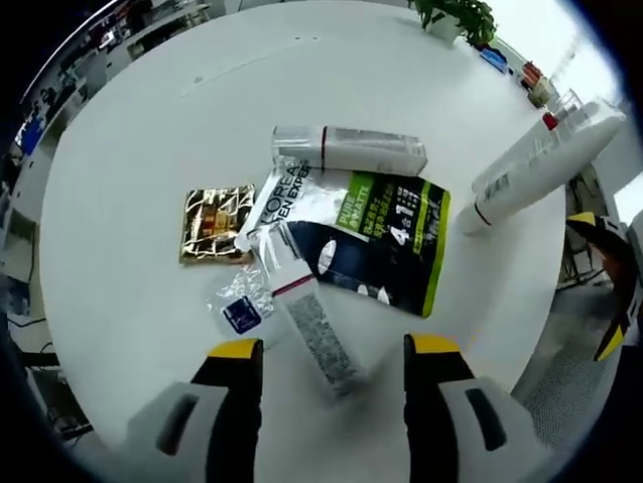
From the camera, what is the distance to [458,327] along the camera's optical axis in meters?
0.145

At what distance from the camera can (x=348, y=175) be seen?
168mm

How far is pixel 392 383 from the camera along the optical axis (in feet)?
0.428

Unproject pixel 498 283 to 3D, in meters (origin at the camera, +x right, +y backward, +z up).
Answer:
(0.180, -0.158, -0.043)

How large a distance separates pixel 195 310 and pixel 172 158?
0.154 metres

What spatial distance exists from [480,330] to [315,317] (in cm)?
16.0

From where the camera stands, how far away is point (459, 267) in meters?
0.160

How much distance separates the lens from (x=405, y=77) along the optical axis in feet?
0.792

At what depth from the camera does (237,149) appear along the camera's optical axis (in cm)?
17.6

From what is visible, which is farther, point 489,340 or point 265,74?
point 265,74

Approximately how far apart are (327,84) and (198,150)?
17.3cm

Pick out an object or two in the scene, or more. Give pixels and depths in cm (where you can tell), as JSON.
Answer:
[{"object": "gold foil sachet", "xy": [216, 221], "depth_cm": 15.3}, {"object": "potted plant", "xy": [458, 18]}, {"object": "round white table", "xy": [140, 150]}, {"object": "pink band", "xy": [293, 285]}, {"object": "small silver sachet", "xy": [240, 302], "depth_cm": 14.0}, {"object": "clear-capped bottle", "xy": [347, 149]}]

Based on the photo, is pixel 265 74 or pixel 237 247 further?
pixel 265 74

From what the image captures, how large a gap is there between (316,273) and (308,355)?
2.25 inches

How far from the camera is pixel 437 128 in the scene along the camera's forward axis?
0.683ft

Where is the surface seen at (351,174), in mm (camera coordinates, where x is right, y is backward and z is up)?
(24, -169, 55)

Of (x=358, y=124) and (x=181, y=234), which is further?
(x=358, y=124)

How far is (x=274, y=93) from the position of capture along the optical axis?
0.203m
